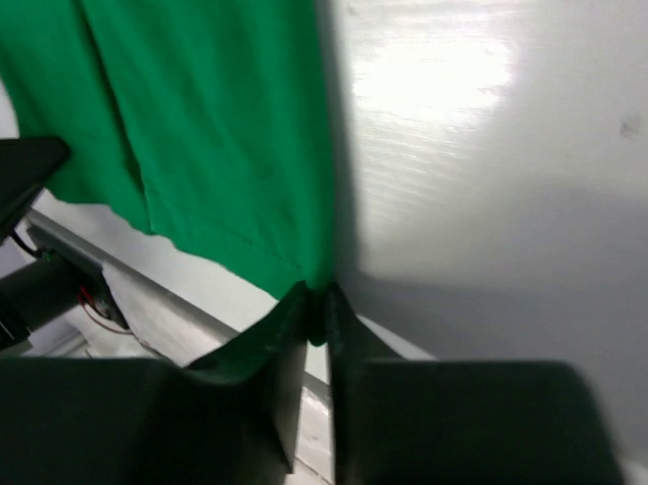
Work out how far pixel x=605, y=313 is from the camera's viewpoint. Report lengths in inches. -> Approximately 3.5 inches
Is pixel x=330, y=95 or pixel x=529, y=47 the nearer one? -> Pixel x=529, y=47
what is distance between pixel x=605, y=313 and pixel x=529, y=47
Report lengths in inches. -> Approximately 2.4 inches
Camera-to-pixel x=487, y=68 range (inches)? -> Approximately 3.1 inches
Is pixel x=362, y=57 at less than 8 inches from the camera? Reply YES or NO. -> YES
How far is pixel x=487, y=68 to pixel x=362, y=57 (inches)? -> Approximately 1.2 inches
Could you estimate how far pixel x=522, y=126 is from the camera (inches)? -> Approximately 3.1 inches
